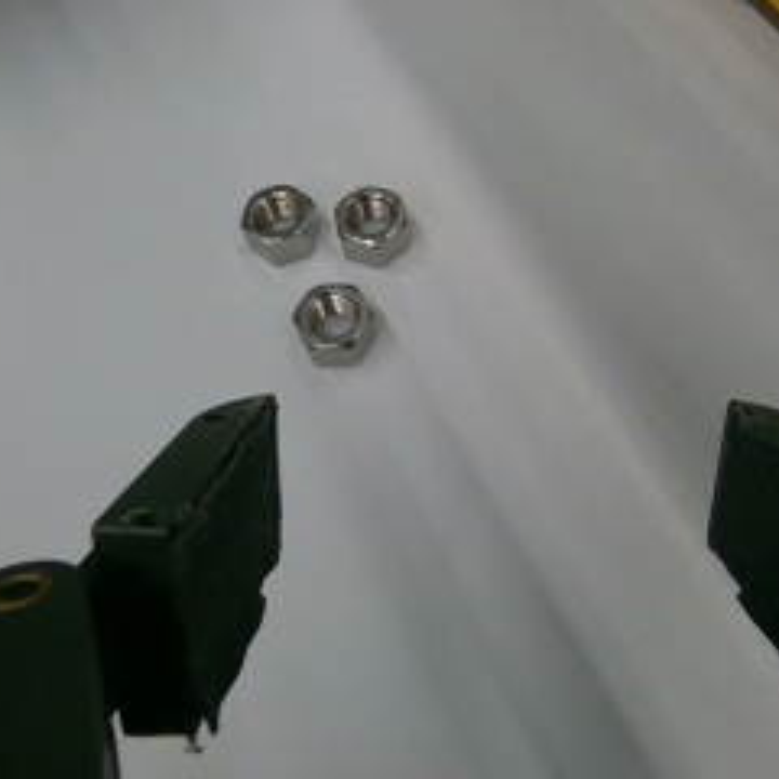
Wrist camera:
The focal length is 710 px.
- Does the shiny silver hexagonal steel nut at pixel (335, 313) have a width below 2.3 inches?
1. No
2. Yes
- 2. Yes
- Camera directions only: what left/right, up/down and forward/back move takes the shiny silver hexagonal steel nut at pixel (335, 313) to the hex nut at pixel (374, 219)?
1. 0.4 inches right, 1.3 inches up, 0.6 inches forward
2. 0.4 inches right, 1.3 inches down, 0.6 inches forward
- 1. 0.4 inches right, 1.3 inches up, 0.6 inches forward
